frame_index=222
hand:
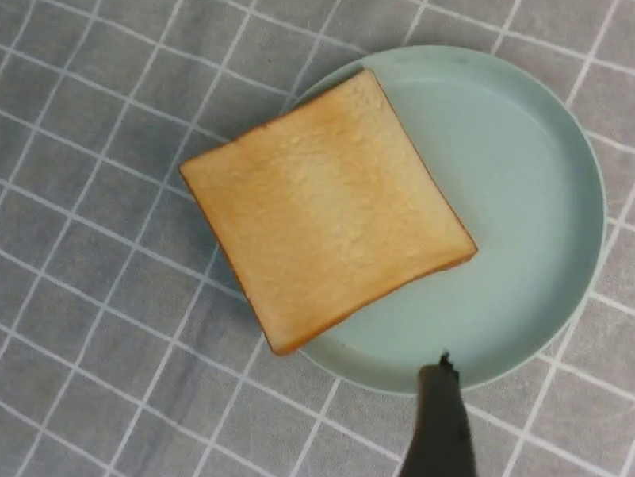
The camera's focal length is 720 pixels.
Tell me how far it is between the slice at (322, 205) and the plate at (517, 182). Around 10.5 cm.
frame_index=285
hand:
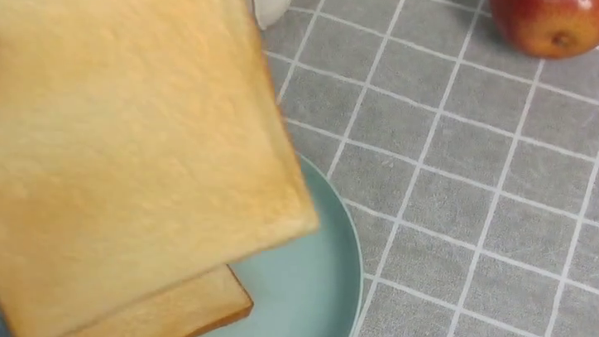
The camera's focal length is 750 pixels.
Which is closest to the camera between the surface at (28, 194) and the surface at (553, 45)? The surface at (28, 194) is in front.
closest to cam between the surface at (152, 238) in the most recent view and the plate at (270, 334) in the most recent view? The surface at (152, 238) in the most recent view.
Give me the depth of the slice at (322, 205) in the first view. The slice at (322, 205) in the first view sits about 36.9 cm away.
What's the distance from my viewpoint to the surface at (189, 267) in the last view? About 26.5 cm.
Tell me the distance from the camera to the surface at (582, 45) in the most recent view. I'd say 45.2 cm.
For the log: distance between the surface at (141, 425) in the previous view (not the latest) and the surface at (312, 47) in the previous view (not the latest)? Close to 24.0 cm.
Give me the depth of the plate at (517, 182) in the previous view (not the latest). About 38.1 cm from the camera.
